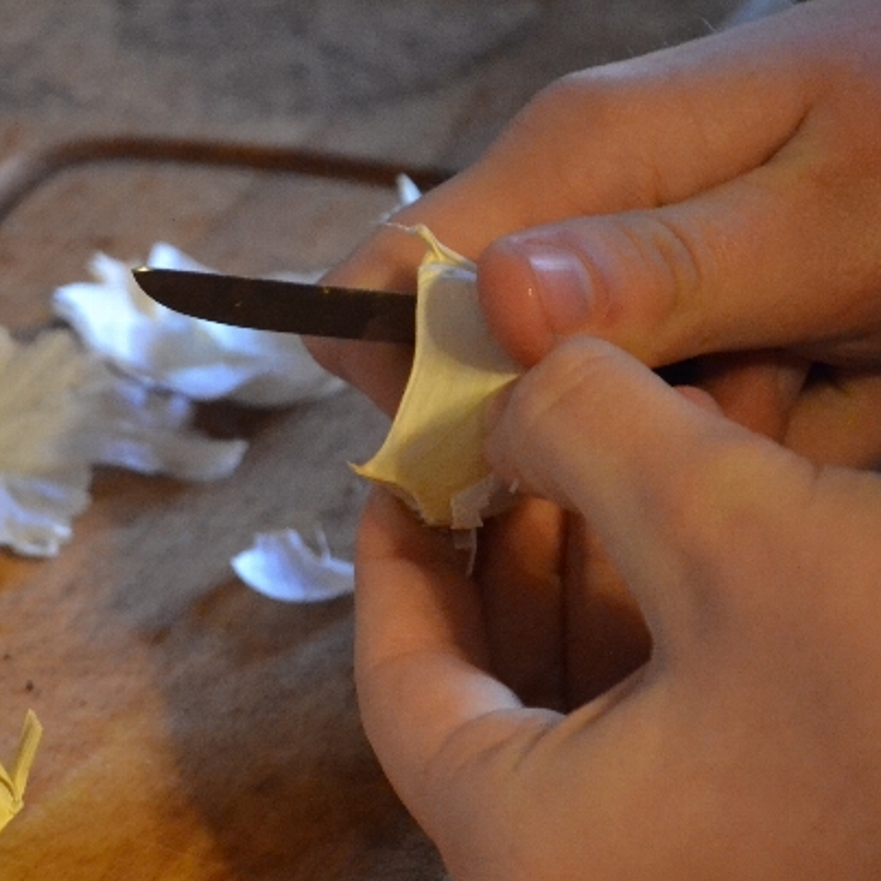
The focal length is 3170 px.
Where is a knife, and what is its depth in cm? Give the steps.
Pixel: (283, 304)
Opposite edges: (136, 283), (412, 322)
Size in the image = √((412 − 136)² + (322 − 283)²) = 279 px
Physical size ≈ 4.0 cm
Distance = focal length × physical size ÷ size in the image = 3170 × 4.0 ÷ 279 = 45.4 cm
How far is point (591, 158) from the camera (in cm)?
45.9
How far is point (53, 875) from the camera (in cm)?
45.8
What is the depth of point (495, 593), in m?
0.47
